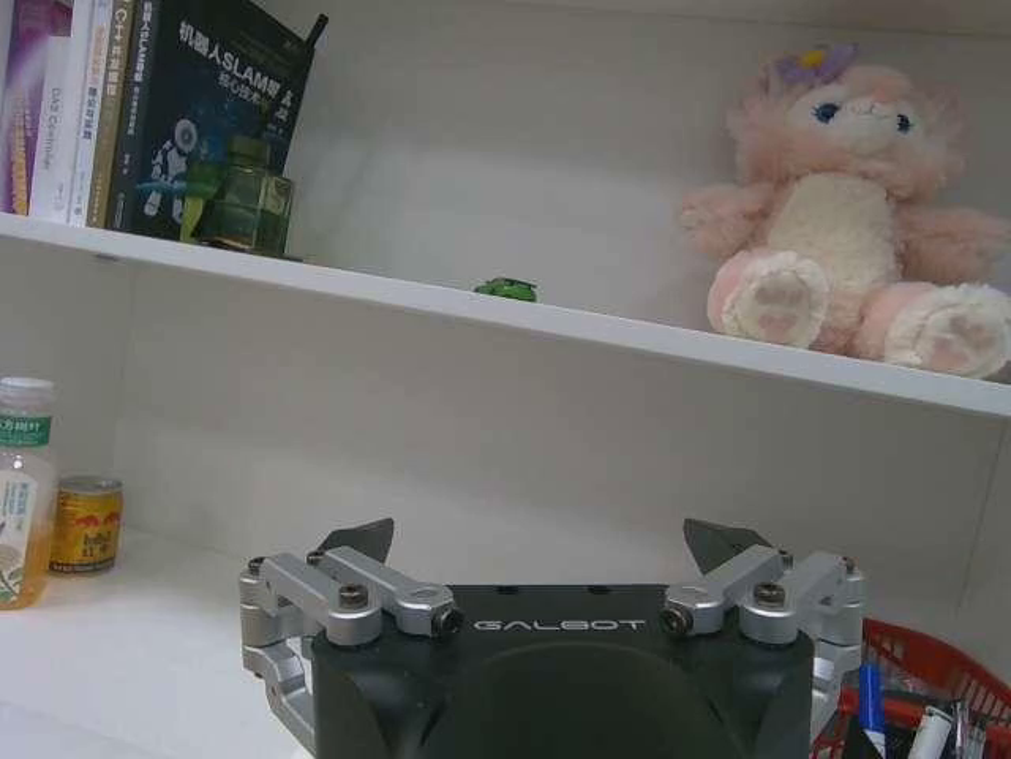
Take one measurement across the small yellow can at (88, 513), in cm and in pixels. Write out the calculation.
Actual size ≈ 9.5 cm
Opposite edges: (81, 573), (93, 478)
Apparent size = √((93 - 81)² + (573 - 478)²) = 96 px
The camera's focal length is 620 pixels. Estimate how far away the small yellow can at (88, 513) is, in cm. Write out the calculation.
Depth = focal length × actual size / apparent size = 620 × 9.5 / 96 = 61.4 cm
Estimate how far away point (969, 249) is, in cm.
46.9
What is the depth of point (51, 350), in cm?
67.3
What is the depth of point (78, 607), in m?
0.58
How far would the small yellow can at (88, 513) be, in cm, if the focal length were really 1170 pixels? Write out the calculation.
Depth = focal length × actual size / apparent size = 1170 × 9.5 / 96 = 115.8 cm
